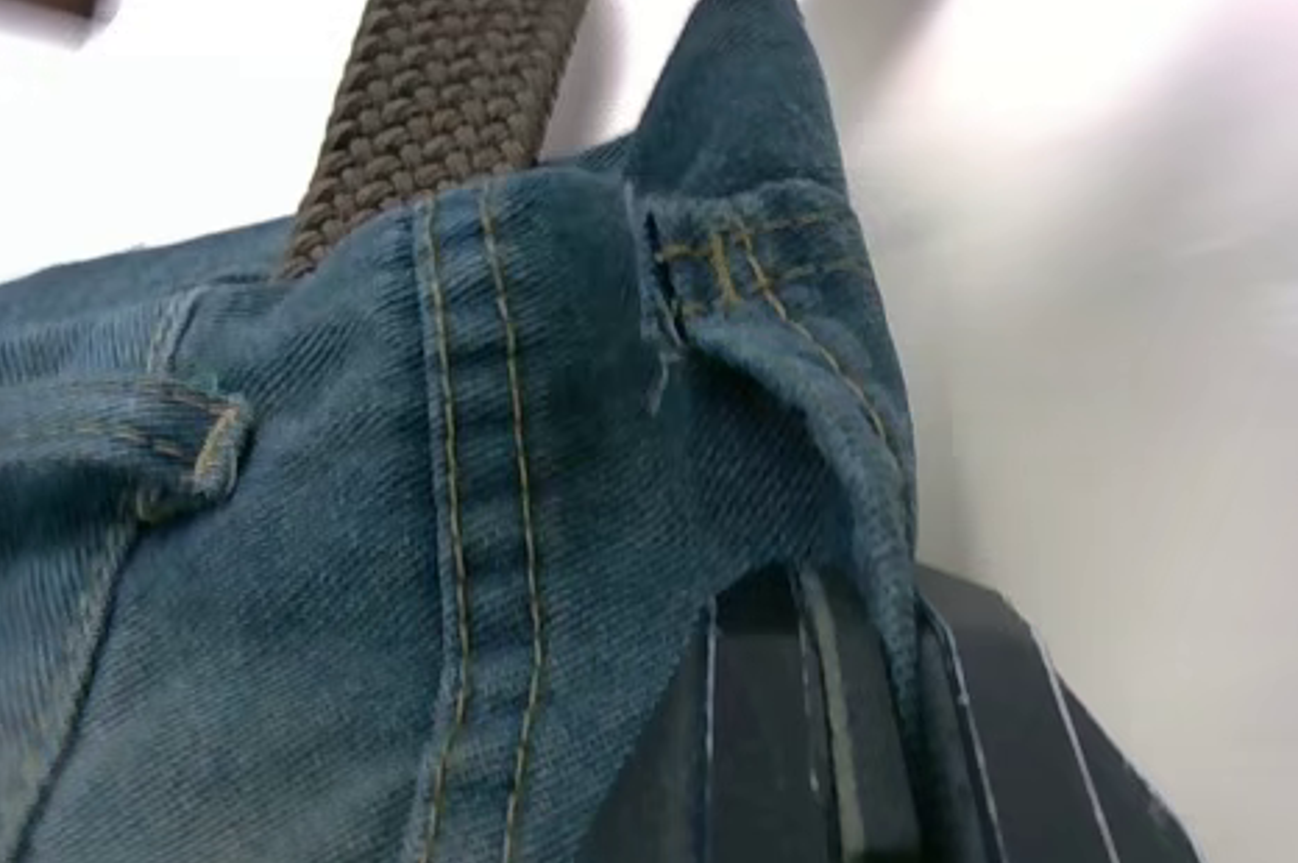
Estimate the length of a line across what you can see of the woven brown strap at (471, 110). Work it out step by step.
True span ~ 2.7 cm
Endpoints: (347, 70), (541, 133)
Apparent span = sqrt((541 - 347)**2 + (133 - 70)**2) = 204 px
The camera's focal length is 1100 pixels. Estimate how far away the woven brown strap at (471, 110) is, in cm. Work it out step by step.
Depth = focal length * true span / apparent span = 1100 * 2.7 / 204 = 14.6 cm
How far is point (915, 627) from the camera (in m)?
0.07
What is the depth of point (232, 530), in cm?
11.2
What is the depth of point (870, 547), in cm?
8.0
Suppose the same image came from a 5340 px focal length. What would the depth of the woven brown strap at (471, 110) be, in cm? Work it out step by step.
Depth = focal length * true span / apparent span = 5340 * 2.7 / 204 = 70.7 cm
